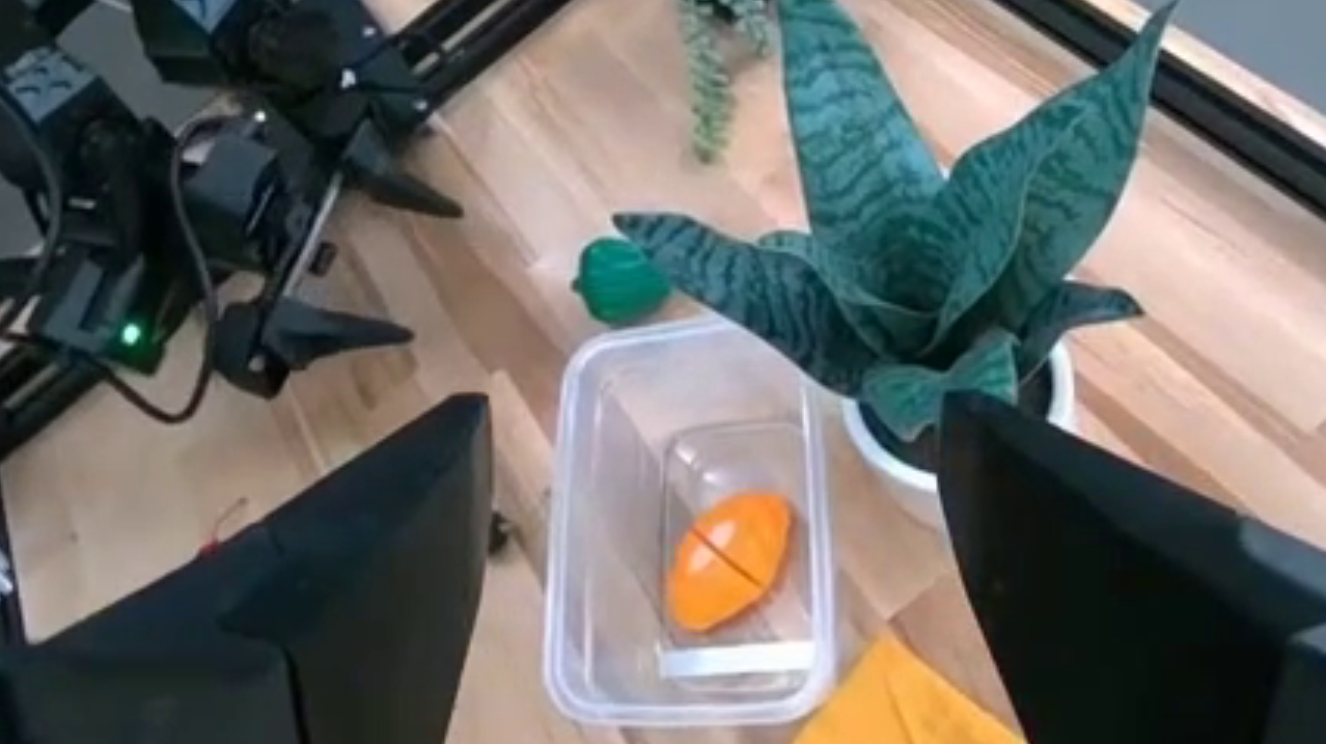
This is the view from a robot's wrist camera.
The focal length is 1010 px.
Q: If one sentence says the green plant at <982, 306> is not left of centre and another says the green plant is not right of centre, which sentence is correct, the second or the first?
A: The first.
Q: Horizontally speaking, is the green plant between the orange toy fruit at <726, 565> and the left edge of the image?
A: No.
Q: Suppose the image is a map with north at the top. Is the orange toy fruit at <726, 565> north of the green plant?
A: No.
